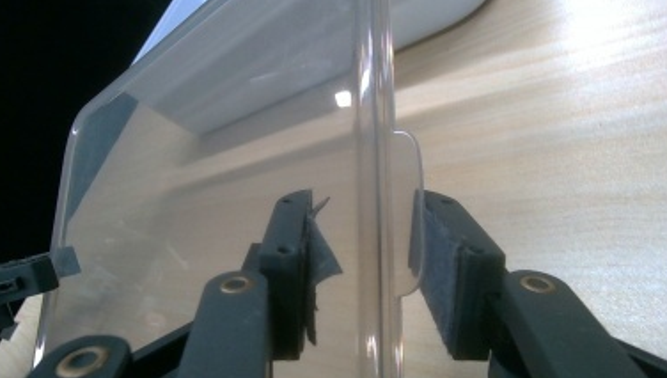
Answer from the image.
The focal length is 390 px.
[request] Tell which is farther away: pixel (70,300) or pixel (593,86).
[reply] Pixel (70,300)
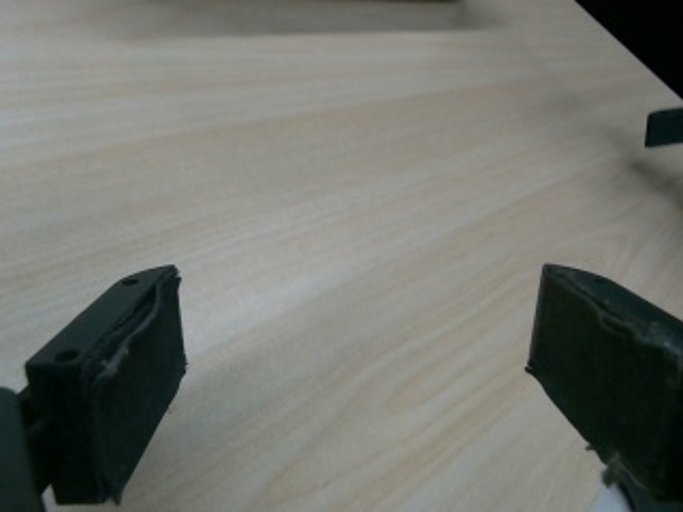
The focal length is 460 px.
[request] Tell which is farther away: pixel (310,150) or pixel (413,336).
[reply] Pixel (310,150)
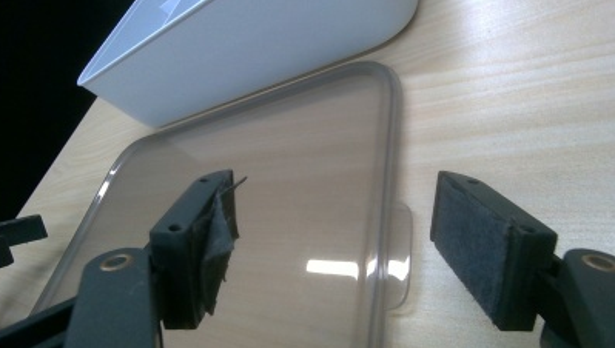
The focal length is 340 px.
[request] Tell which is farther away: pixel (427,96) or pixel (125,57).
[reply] Pixel (125,57)
